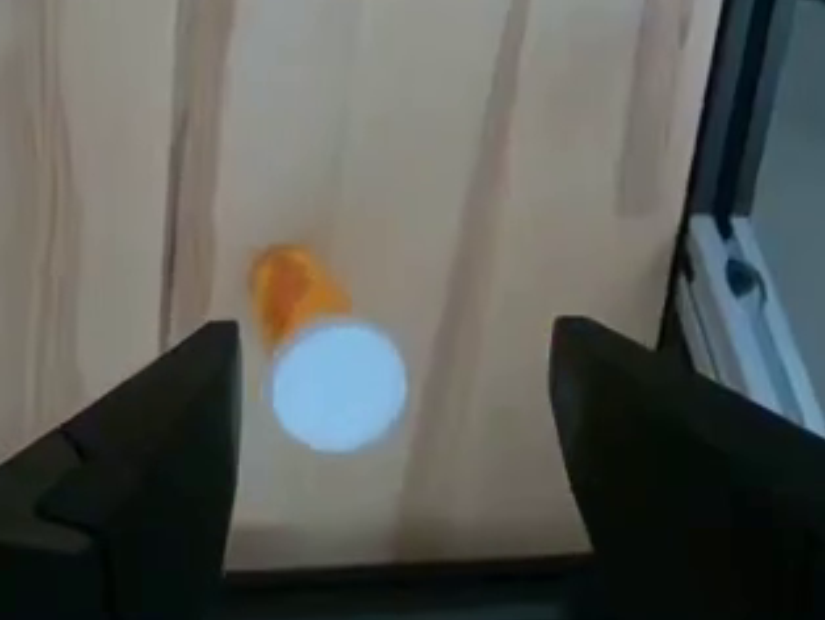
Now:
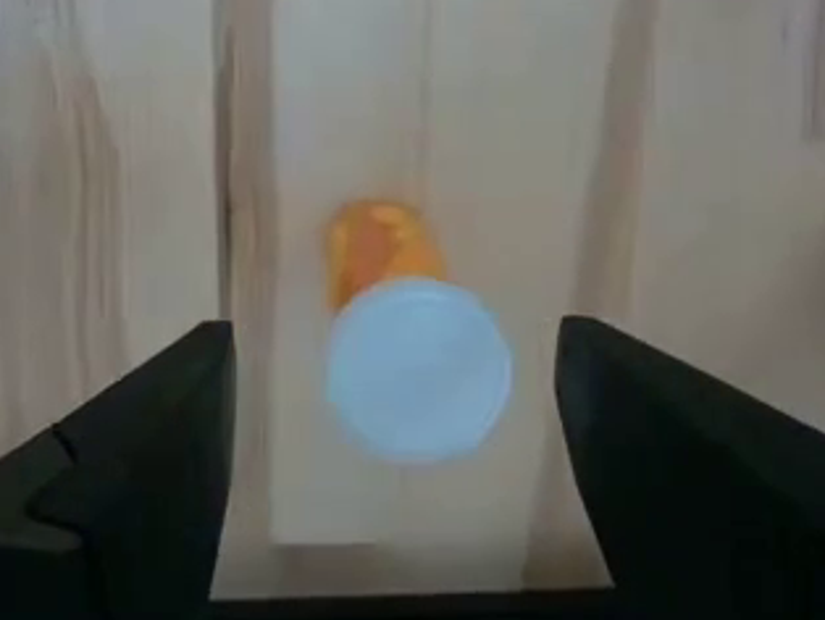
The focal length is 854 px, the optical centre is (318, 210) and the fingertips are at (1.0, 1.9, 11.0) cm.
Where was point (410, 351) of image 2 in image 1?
[336, 371]
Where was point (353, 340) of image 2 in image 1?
[290, 354]
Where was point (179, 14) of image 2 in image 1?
[146, 92]
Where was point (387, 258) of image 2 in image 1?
[301, 294]
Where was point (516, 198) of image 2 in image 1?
[402, 250]
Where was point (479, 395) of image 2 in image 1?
[380, 403]
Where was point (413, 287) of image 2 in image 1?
[331, 314]
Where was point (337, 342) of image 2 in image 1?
[278, 356]
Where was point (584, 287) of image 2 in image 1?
[449, 324]
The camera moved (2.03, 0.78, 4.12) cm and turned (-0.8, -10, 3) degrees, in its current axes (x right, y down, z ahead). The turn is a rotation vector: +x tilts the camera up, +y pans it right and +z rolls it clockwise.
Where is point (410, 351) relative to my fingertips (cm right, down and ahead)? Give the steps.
In image 1: (336, 371)
Lens distortion: small
Corrected for the turn = (336, 371) rotated by (0.8, 10, -3) degrees = (495, 357)
Parallax in x = 495 - 410 = 85 px
Pixels from centre = 495 - 318 = 177 px
Depth = (focal length · move right - pixels from centre · move ahead) / parallax = (854 · 2.03 - 177 · 4.12) / 85 = (1733.62 - 729.24) / 85 = 1004.38 / 85 = 11.8 cm
Right of the camera = (x - centre x) · depth / focal length = (410 - 318) · 11.8 / 854 = 1.3 cm
Down from the camera = (y - centre y) · depth / focal length = (351 - 210) · 11.8 / 854 = 1.9 cm
Offset = (right, down, depth) - fingertips = (1.3, 1.9, 11.8) - (1.0, 1.9, 11.0) = (0.3, 0.0, 0.8) cm
Between the fingers? maybe
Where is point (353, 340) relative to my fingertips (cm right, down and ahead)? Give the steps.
In image 1: (290, 354)
Lens distortion: small
Corrected for the turn = (290, 354) rotated by (0.8, 10, -3) degrees = (447, 341)
Parallax in x = 447 - 353 = 94 px
Pixels from centre = 447 - 318 = 129 px
Depth = (focal length · move right - pixels from centre · move ahead) / parallax = (854 · 2.03 - 129 · 4.12) / 94 = (1733.62 - 531.48) / 94 = 1202.14 / 94 = 12.8 cm
Right of the camera = (x - centre x) · depth / focal length = (353 - 318) · 12.8 / 854 = 0.5 cm
Down from the camera = (y - centre y) · depth / focal length = (340 - 210) · 12.8 / 854 = 1.9 cm
Offset = (right, down, depth) - fingertips = (0.5, 1.9, 12.8) - (1.0, 1.9, 11.0) = (-0.5, 0.0, 1.8) cm
Between the fingers? no
